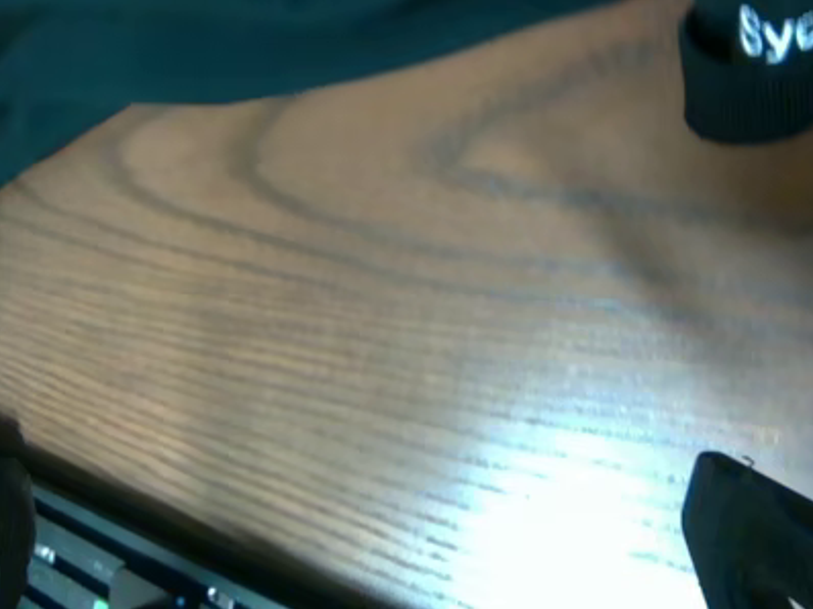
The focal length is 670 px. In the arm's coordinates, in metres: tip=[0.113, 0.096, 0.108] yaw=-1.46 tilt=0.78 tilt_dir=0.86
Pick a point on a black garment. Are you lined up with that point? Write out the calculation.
Black garment: at (80, 7)
Going straight down, the gripper lands at: (585, 423)
Error right in the image ~ -0.223 m
Error up in the image ~ 0.183 m
Image right, in the arm's axes = (cos(yaw), sin(yaw)) = (cos(-1.46), sin(-1.46)) = (0.111, -0.994)
Image up, in the arm's axes = (-sin(yaw), cos(yaw)) = (0.994, 0.111)
Move = error right * image right + error up * image up = -0.223 * (0.111, -0.994) + 0.183 * (0.994, 0.111) = (0.157, 0.242) m
Goal = tip + move = (0.113, 0.096) + (0.157, 0.242) = (0.270, 0.338) m
Length of the move = sqrt(0.157**2 + 0.242**2) = 0.288 m
Lined up (within 0.02 m)? 0.288 >= 0.02, so no
